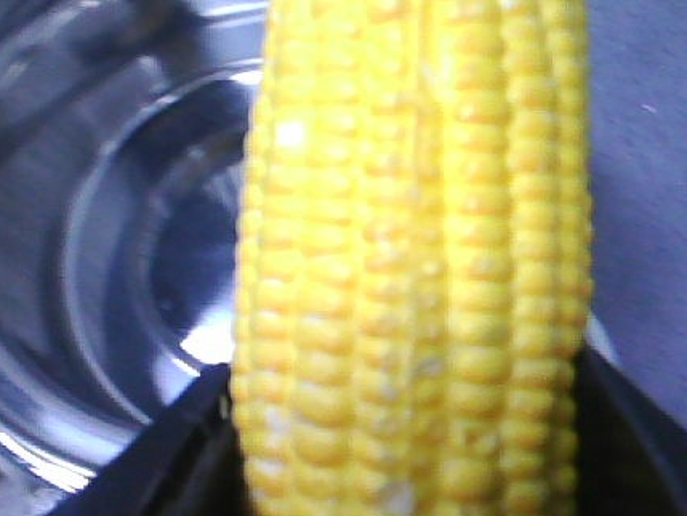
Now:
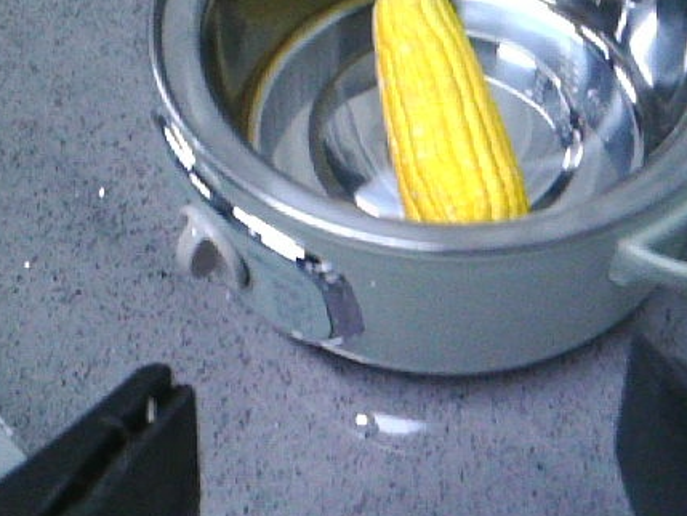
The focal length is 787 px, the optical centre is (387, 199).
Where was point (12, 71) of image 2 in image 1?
out of view
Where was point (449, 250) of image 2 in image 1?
hidden
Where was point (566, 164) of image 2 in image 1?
hidden
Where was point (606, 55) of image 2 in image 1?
hidden
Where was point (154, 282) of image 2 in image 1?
out of view
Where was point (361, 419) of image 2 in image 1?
out of view
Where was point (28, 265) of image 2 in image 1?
out of view
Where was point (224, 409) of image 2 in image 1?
out of view
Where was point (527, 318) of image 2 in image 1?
hidden
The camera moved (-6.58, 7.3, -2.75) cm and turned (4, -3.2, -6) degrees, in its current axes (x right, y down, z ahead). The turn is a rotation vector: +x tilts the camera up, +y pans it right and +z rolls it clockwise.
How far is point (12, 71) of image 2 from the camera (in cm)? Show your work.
In image 1: out of view, so can't triangulate
Estimated depth ≈ 46.8 cm
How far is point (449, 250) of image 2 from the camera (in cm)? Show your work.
In image 1: hidden, so can't triangulate
Estimated depth ≈ 24.9 cm
